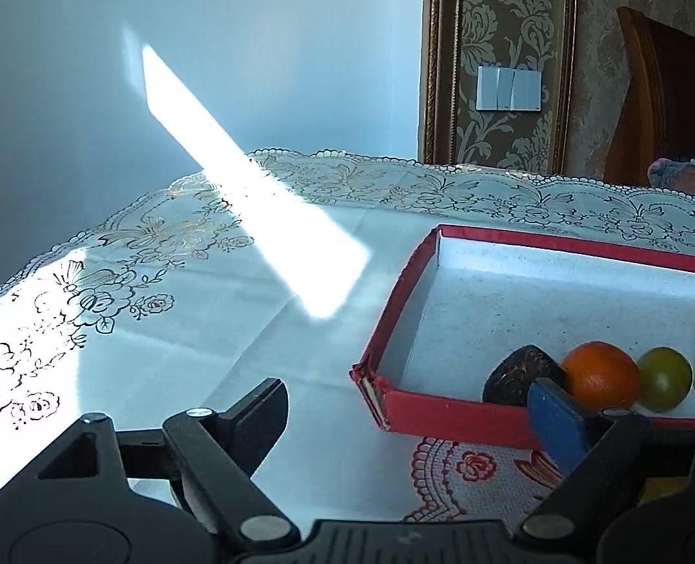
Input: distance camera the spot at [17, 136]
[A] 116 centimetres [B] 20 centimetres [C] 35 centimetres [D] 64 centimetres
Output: D
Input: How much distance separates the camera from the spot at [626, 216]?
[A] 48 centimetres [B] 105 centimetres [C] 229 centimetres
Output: A
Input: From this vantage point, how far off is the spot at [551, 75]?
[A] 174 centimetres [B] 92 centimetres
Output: B
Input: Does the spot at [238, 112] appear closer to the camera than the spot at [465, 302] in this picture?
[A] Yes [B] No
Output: B
